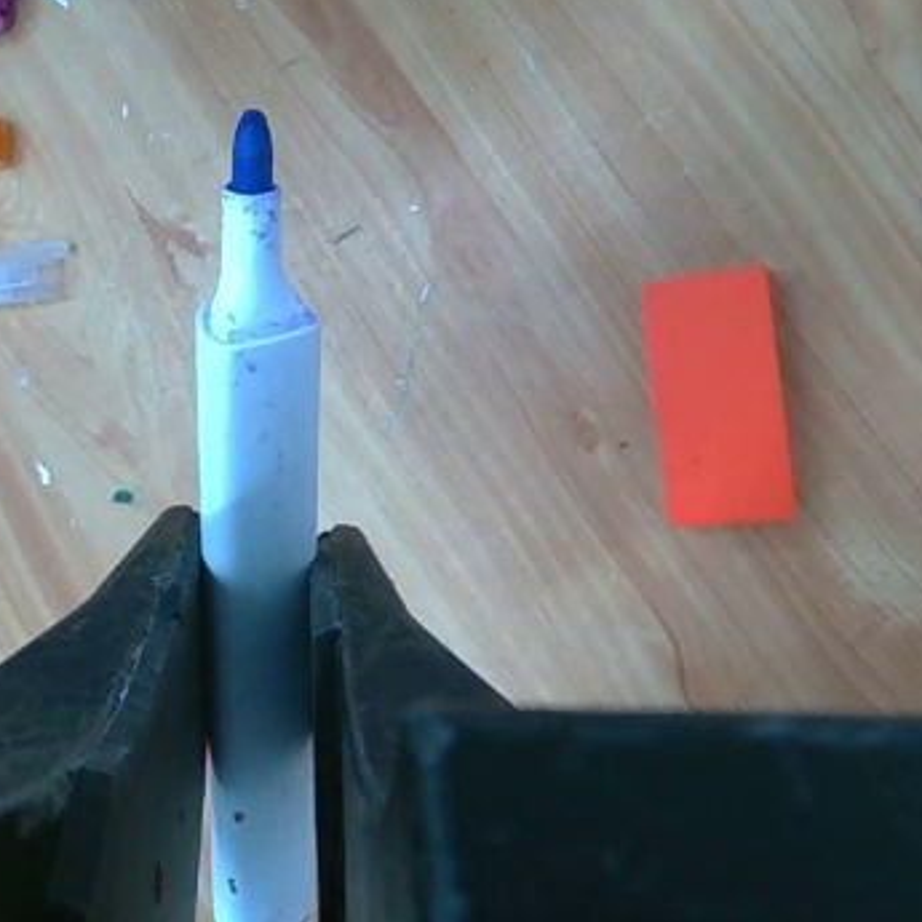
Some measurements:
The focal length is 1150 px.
* **d(the orange-red block at column 709, row 319, the white pen at column 252, row 324):** 14.7 cm
* **the orange-red block at column 709, row 319 width, estimated:** 2.4 cm
* **viewer distance to the white pen at column 252, row 324:** 10.7 cm
* **length (the orange-red block at column 709, row 319):** 4.8 cm
